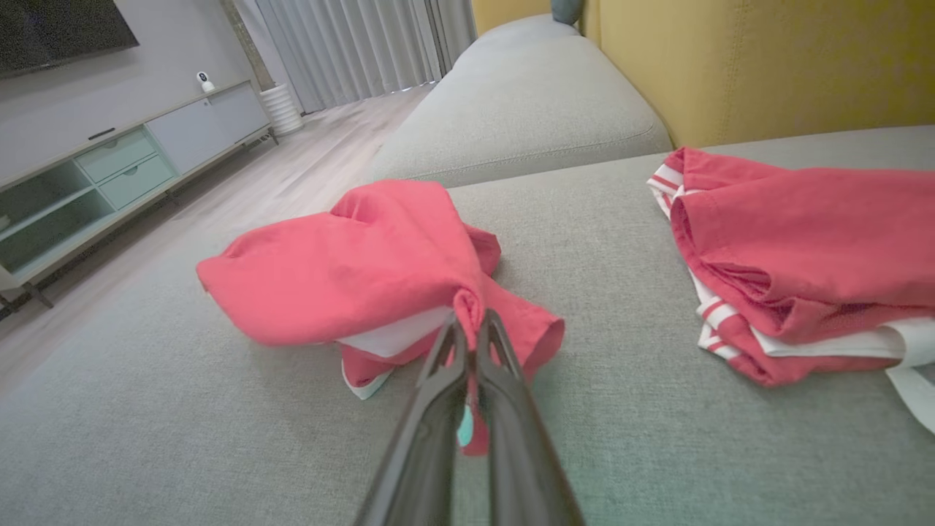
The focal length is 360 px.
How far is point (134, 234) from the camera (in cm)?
200.5
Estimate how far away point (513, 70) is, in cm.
94.6
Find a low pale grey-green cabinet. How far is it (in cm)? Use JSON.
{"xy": [110, 175], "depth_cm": 175.6}
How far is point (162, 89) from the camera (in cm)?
236.0
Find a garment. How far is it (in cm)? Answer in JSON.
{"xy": [350, 271], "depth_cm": 16.3}
